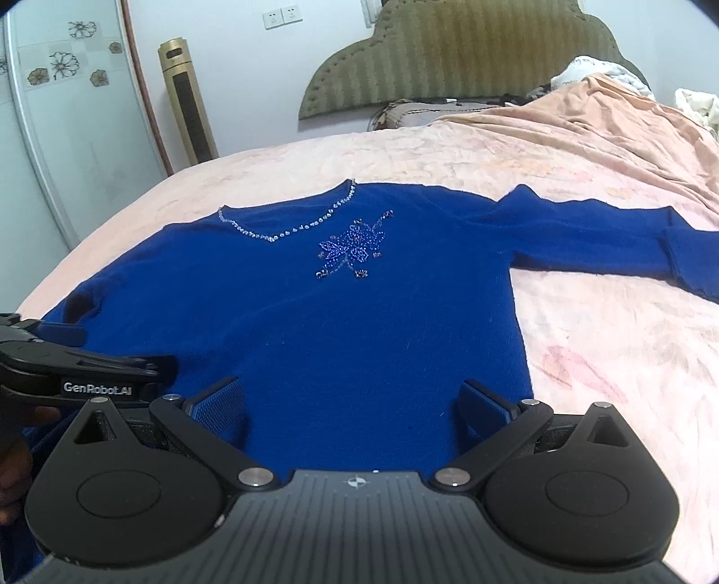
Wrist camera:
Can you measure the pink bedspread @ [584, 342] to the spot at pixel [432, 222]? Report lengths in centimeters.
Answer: Close to 19.3 centimeters.
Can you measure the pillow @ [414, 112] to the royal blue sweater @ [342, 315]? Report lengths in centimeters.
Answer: Close to 113.1 centimeters.
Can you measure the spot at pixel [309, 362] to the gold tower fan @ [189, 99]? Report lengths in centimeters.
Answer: Close to 145.3 centimeters.
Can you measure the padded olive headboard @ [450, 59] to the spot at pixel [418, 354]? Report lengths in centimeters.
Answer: Close to 160.9 centimeters.
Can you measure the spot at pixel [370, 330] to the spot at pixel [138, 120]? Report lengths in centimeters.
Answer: Close to 173.7 centimeters.
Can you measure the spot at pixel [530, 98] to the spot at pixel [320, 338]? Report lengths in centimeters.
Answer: Close to 123.9 centimeters.
